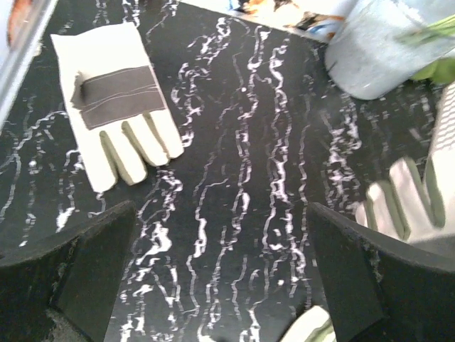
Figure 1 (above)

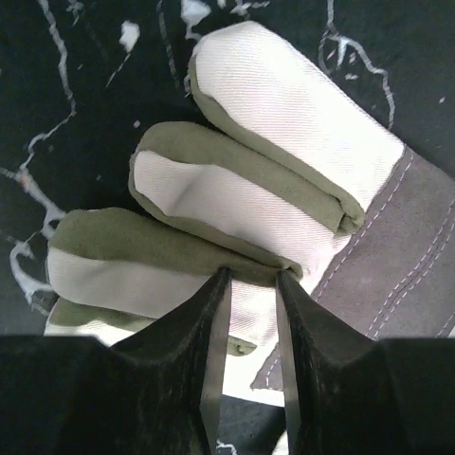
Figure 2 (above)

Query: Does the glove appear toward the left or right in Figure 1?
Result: Left.
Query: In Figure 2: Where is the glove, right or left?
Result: Right.
